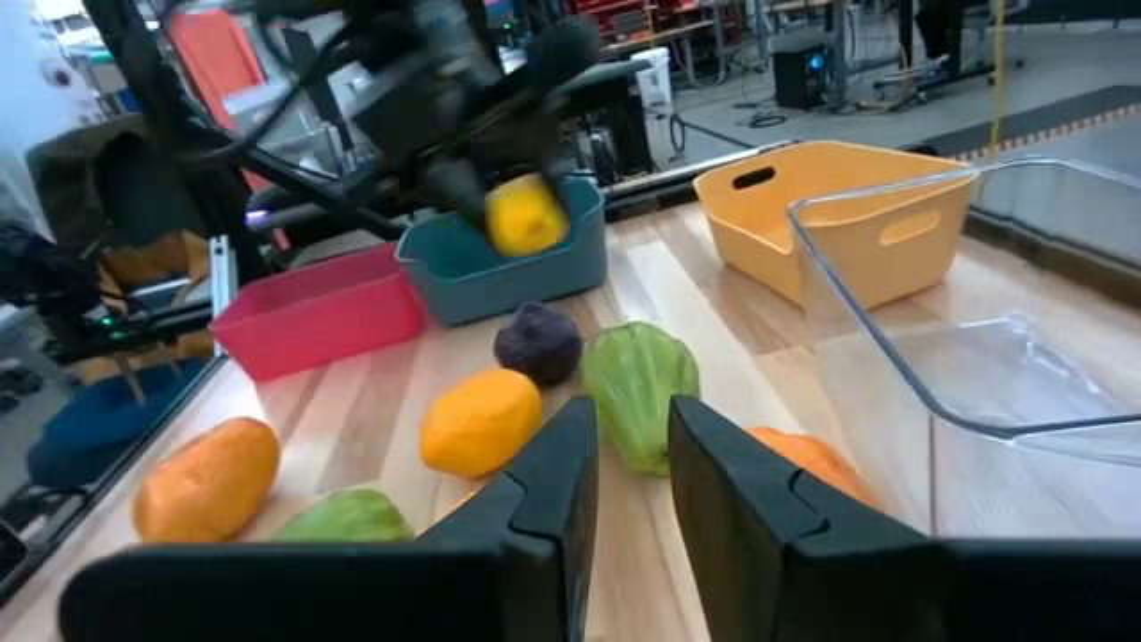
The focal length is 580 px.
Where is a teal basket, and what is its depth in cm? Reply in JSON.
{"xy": [473, 284], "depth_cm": 53.9}
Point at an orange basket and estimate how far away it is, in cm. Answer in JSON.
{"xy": [885, 234], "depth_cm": 38.6}
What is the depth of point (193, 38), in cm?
346.8
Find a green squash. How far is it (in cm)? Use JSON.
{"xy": [639, 366], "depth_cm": 33.4}
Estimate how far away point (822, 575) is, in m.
0.058
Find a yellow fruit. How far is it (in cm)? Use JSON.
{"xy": [485, 416], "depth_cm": 33.7}
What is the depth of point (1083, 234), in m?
0.396
